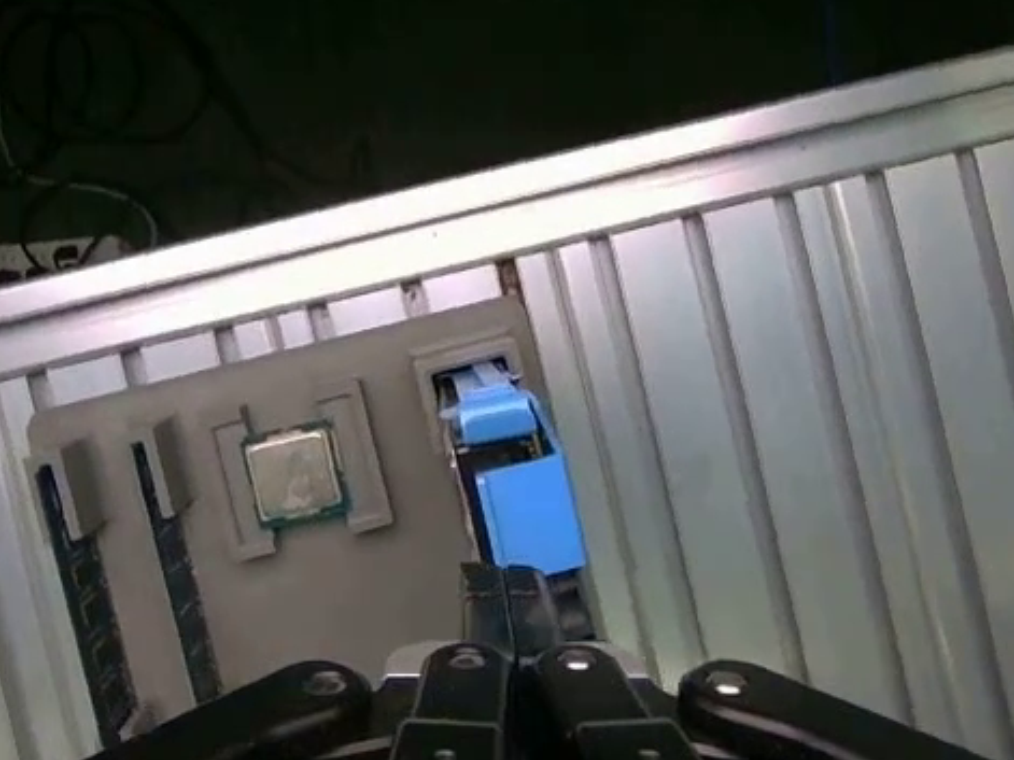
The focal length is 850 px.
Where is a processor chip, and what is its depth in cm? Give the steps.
Position in the image: (291, 463)
Edge pixels: (285, 432), (304, 520)
Size in the image = √((304 - 285)² + (520 - 432)²) = 90 px
Real size ≈ 3.6 cm
Depth = focal length · real size / size in the image = 850 · 3.6 / 90 = 34.0 cm
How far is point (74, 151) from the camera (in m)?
1.191
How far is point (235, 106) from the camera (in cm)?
118.9
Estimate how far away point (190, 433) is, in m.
0.339
